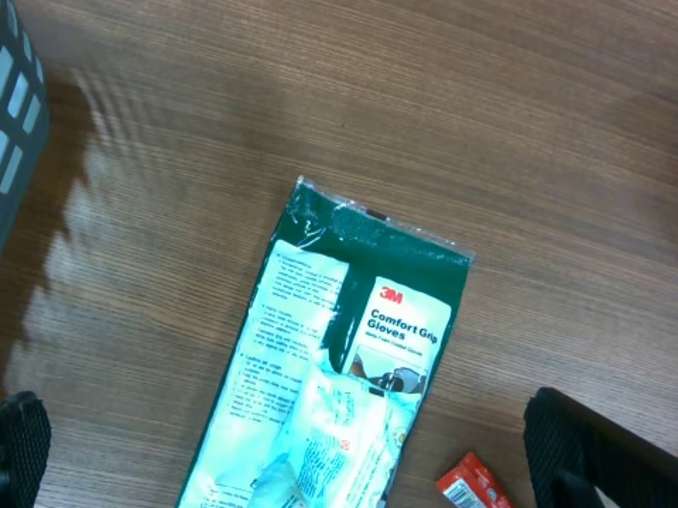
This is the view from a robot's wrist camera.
The package at pixel (358,294) sits 8.3 inches from the gripper's fingertips.
